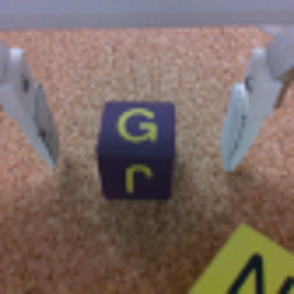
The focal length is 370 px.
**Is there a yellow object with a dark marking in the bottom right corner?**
Yes, there is.

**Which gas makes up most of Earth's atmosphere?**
Nitrogen

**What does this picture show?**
A dark purple cube with yellow letters sits on a speckled brown surface between two pale gripper fingers.

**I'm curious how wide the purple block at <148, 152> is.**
0.029 meters

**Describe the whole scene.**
Two pale gripper fingers reach in from the left and right over a speckled, cork-like brown surface. Between them is a dark purple cube with yellow letter-like markings on its visible faces. Part of a yellow object with a dark marking shows in the bottom right corner, and a pale grey strip runs along the top edge.

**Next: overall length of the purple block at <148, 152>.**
0.043 meters

